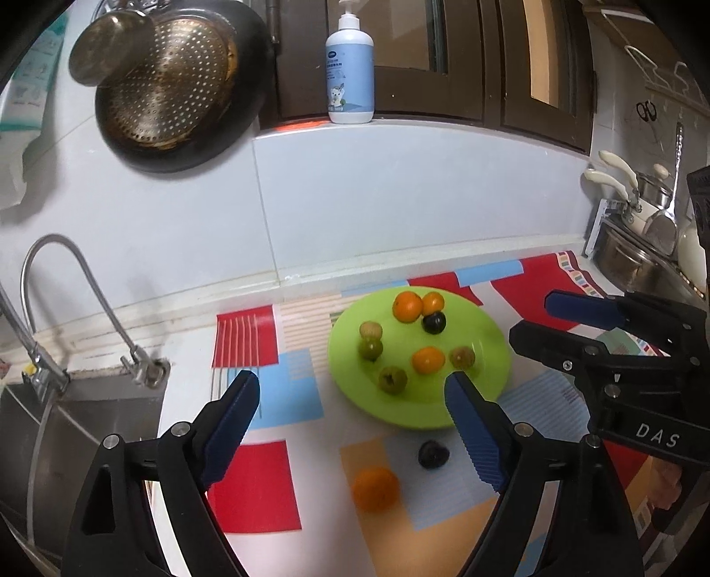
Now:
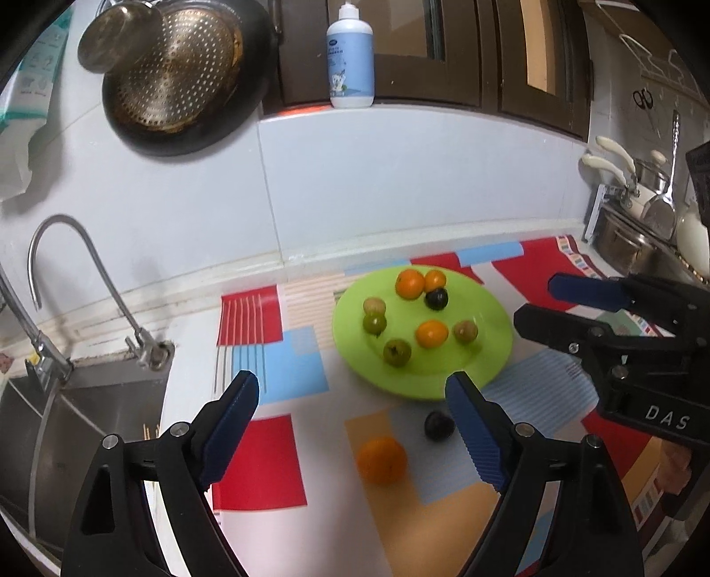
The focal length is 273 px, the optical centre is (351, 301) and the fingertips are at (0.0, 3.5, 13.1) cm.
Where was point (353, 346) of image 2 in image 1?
[348, 372]
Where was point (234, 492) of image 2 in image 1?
[229, 514]
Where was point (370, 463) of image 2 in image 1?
[363, 491]
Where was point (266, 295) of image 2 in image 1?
[261, 316]
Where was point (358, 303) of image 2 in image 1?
[355, 327]
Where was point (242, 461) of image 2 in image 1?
[237, 485]
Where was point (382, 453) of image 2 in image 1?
[375, 482]
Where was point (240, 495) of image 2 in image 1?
[236, 518]
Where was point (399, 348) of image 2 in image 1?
[394, 377]
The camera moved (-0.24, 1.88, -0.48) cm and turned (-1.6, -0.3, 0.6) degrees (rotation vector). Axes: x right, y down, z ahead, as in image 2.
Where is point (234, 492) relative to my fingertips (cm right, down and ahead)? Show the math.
Same point in image 1: (229, 514)
Lens distortion: too large to triangulate
Depth ~ 17.5 cm
Right of the camera ~ -10.1 cm
Down from the camera ~ 16.3 cm
Offset = (right, down, depth) - fingertips = (-10.1, 16.3, 17.5) - (0.0, 3.5, 13.1) = (-10.1, 12.8, 4.4) cm
Would closing now pinch that exact spot? no
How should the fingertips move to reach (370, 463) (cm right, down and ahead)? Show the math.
Same point in image 1: (363, 491)
Lens distortion: too large to triangulate
Depth ~ 17.7 cm
Right of the camera ~ 1.4 cm
Down from the camera ~ 12.0 cm
Offset = (right, down, depth) - fingertips = (1.4, 12.0, 17.7) - (0.0, 3.5, 13.1) = (1.4, 8.5, 4.6) cm
Would closing now pinch that exact spot? no
